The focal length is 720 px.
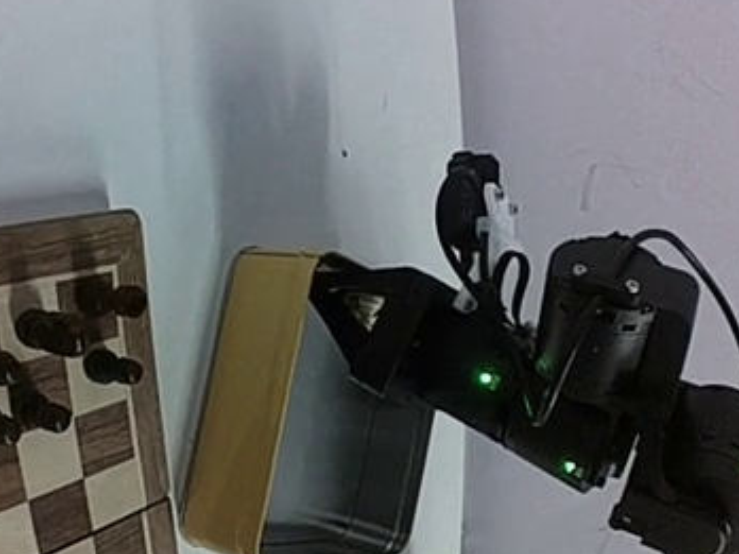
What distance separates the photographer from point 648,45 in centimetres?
60.3

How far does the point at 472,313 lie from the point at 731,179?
14.00 inches

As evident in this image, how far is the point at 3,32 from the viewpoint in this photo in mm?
276

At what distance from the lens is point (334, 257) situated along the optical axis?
406 millimetres

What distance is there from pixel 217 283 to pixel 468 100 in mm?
390

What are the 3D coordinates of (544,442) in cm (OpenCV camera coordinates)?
(8.5, 7.8, 33.5)

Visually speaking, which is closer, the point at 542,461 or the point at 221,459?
the point at 542,461

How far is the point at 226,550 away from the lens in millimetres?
368

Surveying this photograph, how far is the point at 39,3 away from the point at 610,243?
28.1 centimetres

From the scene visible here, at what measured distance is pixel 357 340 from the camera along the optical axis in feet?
1.343

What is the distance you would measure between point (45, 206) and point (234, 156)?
5.22 inches

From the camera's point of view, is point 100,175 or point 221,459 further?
point 221,459

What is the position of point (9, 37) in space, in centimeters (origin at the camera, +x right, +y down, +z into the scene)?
(-15.6, -10.8, 28.0)

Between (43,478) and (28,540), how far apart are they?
29 mm

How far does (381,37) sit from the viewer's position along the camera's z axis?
54.2 cm

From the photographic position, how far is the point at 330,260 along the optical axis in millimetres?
406

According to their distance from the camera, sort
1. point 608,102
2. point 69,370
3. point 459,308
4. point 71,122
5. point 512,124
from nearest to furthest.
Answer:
1. point 69,370
2. point 71,122
3. point 459,308
4. point 608,102
5. point 512,124

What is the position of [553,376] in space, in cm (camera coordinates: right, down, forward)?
(8.3, 4.4, 31.7)

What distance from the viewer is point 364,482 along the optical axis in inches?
21.03

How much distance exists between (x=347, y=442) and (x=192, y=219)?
0.223 m

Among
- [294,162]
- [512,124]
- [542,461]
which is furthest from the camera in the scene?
[512,124]

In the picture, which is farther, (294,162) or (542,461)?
(294,162)

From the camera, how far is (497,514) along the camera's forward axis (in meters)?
0.759
